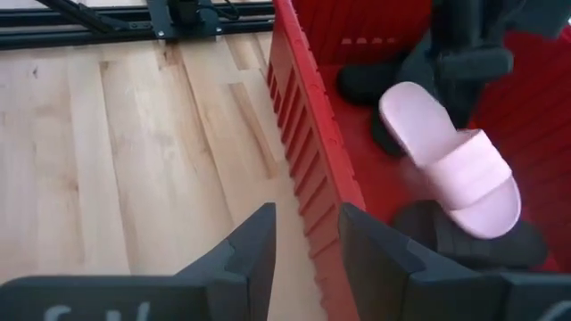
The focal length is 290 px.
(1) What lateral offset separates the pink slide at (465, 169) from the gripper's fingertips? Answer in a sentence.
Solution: Lining my fingers up with the pink slide at (465, 169) takes a sideways move of 21.8 centimeters to the right.
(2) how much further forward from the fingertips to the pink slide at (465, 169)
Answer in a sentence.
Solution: The approach-axis offset between the TCP and the pink slide at (465, 169) is 24.2 centimeters.
